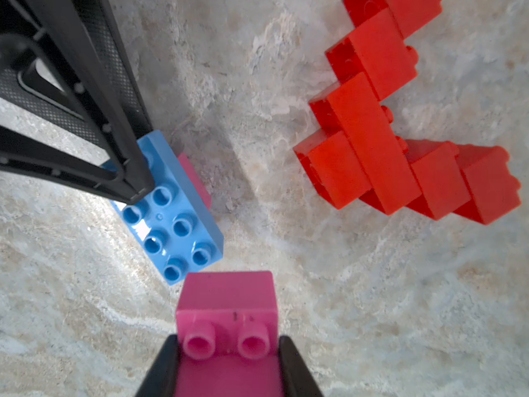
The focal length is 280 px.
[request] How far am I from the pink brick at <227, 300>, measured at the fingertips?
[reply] About 0.020 m.
